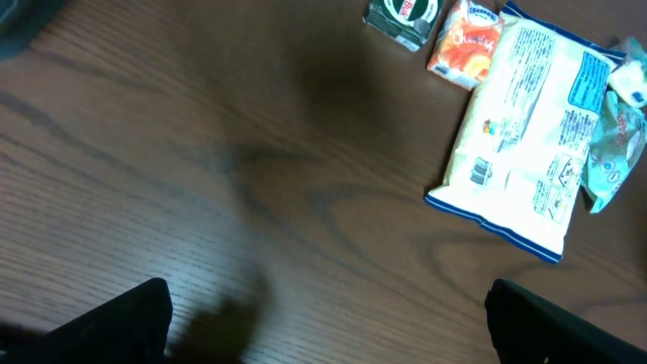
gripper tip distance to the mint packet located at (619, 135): 39.8cm
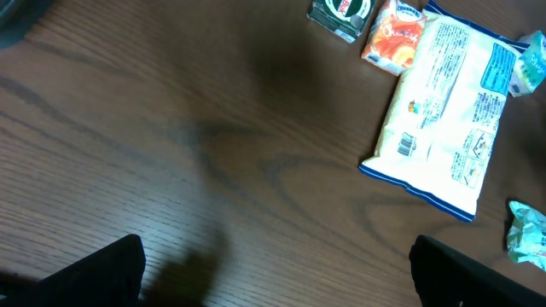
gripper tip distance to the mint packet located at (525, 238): 40.9cm
